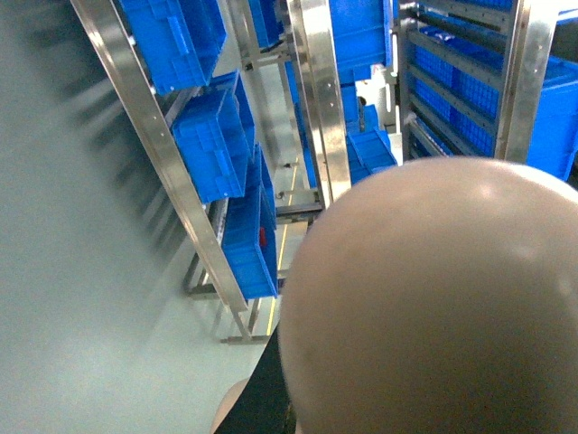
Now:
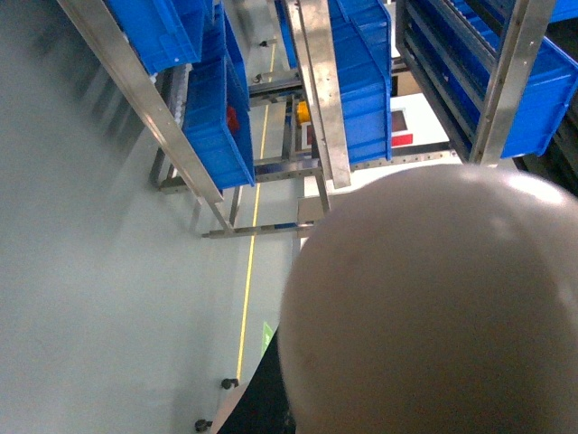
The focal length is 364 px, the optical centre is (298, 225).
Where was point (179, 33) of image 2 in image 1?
[231, 177]
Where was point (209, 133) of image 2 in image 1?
[244, 251]
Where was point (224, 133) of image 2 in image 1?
[256, 252]
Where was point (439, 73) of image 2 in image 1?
hidden
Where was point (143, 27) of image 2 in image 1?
[204, 171]
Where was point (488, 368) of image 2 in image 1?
on the gripper
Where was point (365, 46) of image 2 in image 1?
hidden
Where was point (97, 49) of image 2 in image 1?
[167, 186]
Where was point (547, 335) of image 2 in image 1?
on the gripper
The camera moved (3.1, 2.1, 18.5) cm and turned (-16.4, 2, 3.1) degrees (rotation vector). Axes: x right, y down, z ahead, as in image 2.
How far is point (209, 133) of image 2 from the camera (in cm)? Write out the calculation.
In image 1: (244, 251)
Lens distortion: small
Corrected for the turn = (244, 251) rotated by (16.4, -2, -3.1) degrees = (228, 149)
Shift in x = 228 - 209 = 19 px
Pixels from centre = 228 - 298 = -70 px
Depth = (focal length * move right - pixels from centre * move ahead) / shift = (364 * 3.1 - (-70) * 18.5) / 19 = (1128.4 - (-1295)) / 19 = 2423.4 / 19 = 127.5 cm
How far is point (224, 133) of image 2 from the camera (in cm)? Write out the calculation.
In image 1: (256, 252)
Lens distortion: small
Corrected for the turn = (256, 252) rotated by (16.4, -2, -3.1) degrees = (241, 149)
Shift in x = 241 - 224 = 17 px
Pixels from centre = 241 - 298 = -57 px
Depth = (focal length * move right - pixels from centre * move ahead) / shift = (364 * 3.1 - (-57) * 18.5) / 17 = (1128.4 - (-1054.5)) / 17 = 2182.9 / 17 = 128.4 cm
